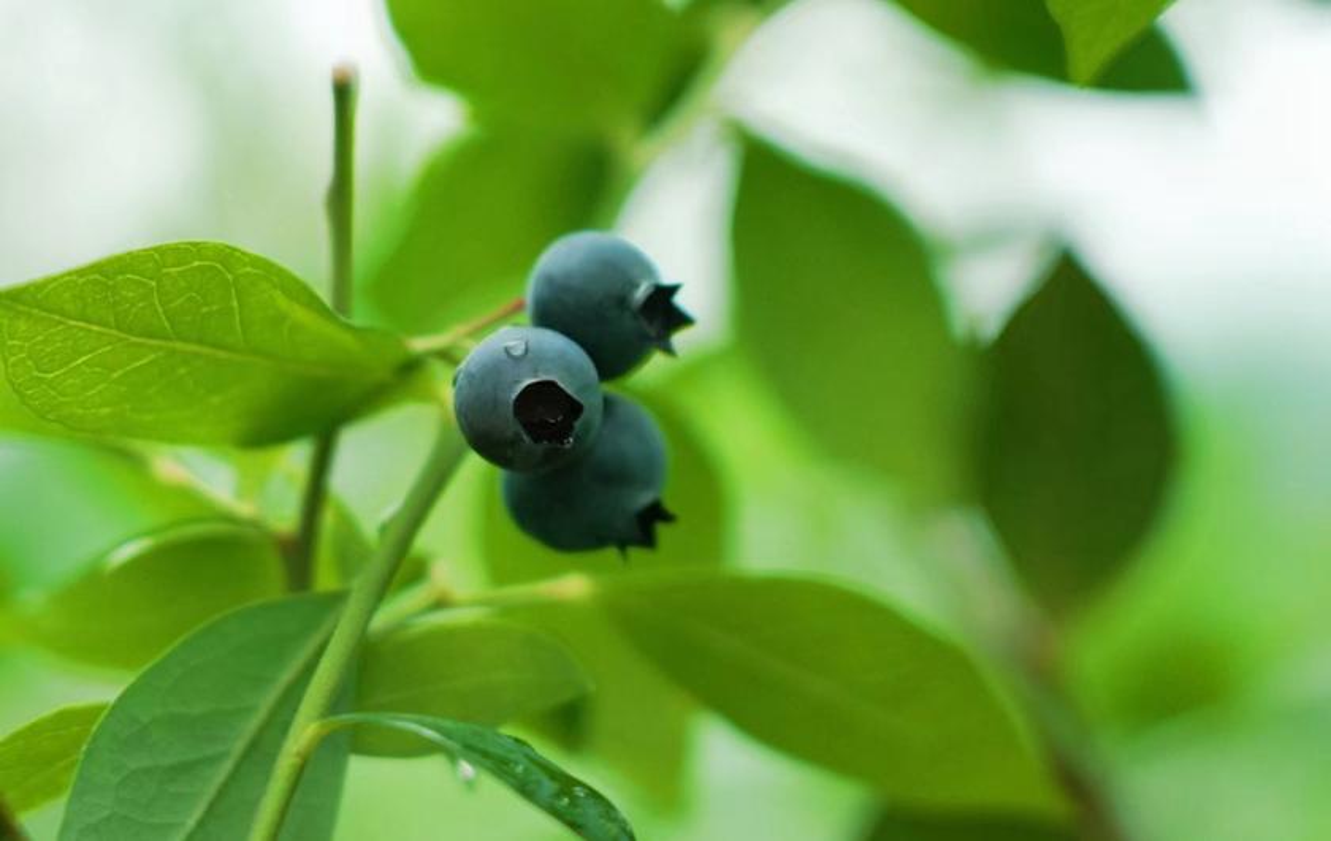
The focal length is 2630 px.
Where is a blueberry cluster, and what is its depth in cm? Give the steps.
Location: (564, 399)
Opposite edges: (564, 548), (587, 232)
Size in pixels = sqrt((587 - 564)^2 + (548 - 232)^2) = 317 px
Actual size ≈ 2.4 cm
Depth = focal length * actual size / size in pixels = 2630 * 2.4 / 317 = 19.9 cm
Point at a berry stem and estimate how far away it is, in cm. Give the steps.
Location: (339, 303)
Opposite edges: (306, 588), (349, 65)
Size in pixels = sqrt((349 - 306)^2 + (588 - 65)^2) = 525 px
Actual size ≈ 4.1 cm
Depth = focal length * actual size / size in pixels = 2630 * 4.1 / 525 = 20.5 cm
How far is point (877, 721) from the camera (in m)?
0.233
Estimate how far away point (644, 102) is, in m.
0.283
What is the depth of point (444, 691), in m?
0.204
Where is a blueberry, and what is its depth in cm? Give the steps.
Location: (598, 488)
Opposite edges: (530, 534), (664, 442)
Size in pixels = sqrt((664 - 530)^2 + (534 - 442)^2) = 163 px
Actual size ≈ 1.3 cm
Depth = focal length * actual size / size in pixels = 2630 * 1.3 / 163 = 21.0 cm
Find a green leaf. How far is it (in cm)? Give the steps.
Location: (839, 684)
Opposite edges: (604, 583), (1054, 795)
Size in pixels = sqrt((1054 - 604)^2 + (795 - 583)^2) = 497 px
Actual size ≈ 4.4 cm
Depth = focal length * actual size / size in pixels = 2630 * 4.4 / 497 = 23.3 cm
